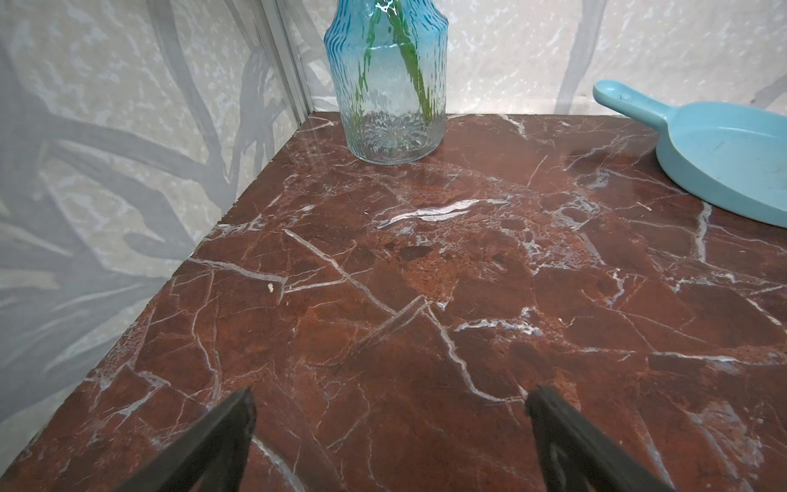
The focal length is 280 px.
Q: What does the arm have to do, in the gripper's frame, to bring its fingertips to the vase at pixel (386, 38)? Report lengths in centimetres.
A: left 0.5, up 13.2 and forward 24.3
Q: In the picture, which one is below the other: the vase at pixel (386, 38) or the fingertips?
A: The fingertips
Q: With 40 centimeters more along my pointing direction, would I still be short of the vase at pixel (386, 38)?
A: No
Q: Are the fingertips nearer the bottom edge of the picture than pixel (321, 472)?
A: No
